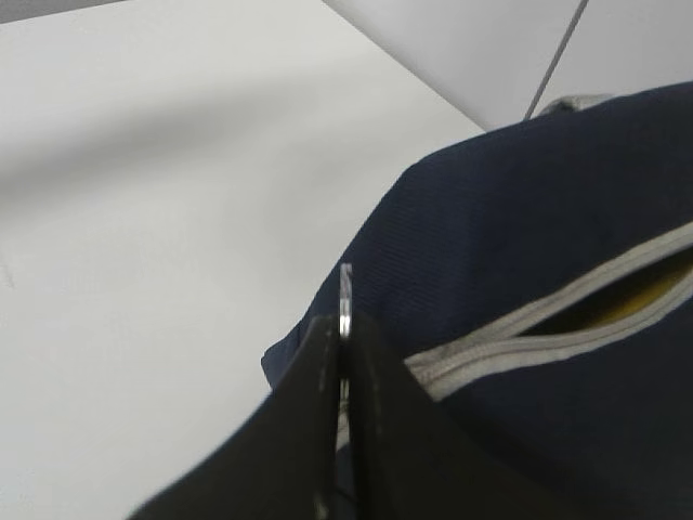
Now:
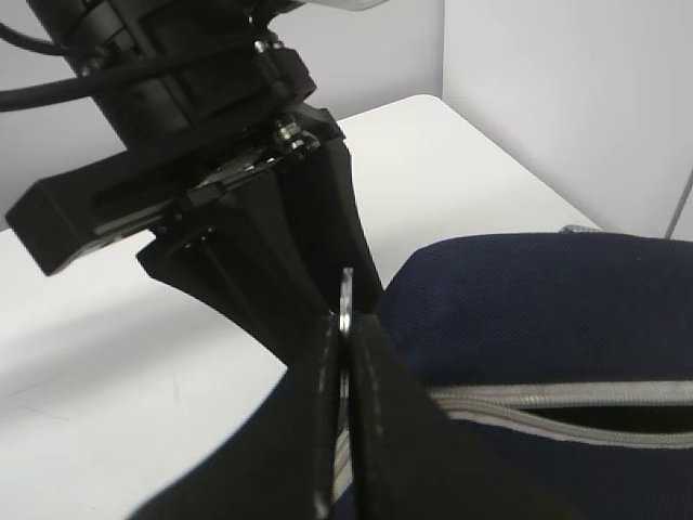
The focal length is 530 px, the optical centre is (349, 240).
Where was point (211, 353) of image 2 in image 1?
[66, 241]
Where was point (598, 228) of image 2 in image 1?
[470, 117]
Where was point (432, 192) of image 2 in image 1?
[308, 77]
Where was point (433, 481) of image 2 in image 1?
on the gripper
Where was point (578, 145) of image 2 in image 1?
[458, 31]
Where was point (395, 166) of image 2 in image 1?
[264, 48]
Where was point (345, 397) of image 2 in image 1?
on the gripper
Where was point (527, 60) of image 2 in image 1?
out of view
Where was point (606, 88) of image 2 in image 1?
out of view
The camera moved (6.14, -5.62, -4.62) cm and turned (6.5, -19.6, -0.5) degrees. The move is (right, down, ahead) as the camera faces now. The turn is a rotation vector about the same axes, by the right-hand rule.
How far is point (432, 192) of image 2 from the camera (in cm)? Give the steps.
Same point in image 1: (308, 77)
Lens distortion: small
Corrected for the turn = (308, 77) rotated by (-6.5, 19.6, 0.5) degrees = (493, 138)
Disparity in x = 493 - 432 = 61 px
Pixels from centre = 493 - 349 = 144 px
Depth = (focal length * move right - pixels from centre * move ahead) / disparity = (530 * 6.14 - 144 * (-4.62)) / 61 = (3254.2 - (-665.28)) / 61 = 3919.48 / 61 = 64.3 cm
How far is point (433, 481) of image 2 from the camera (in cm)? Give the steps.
Same point in image 1: it moves with the camera, so can't triangulate
Estimated depth: about 6.2 cm
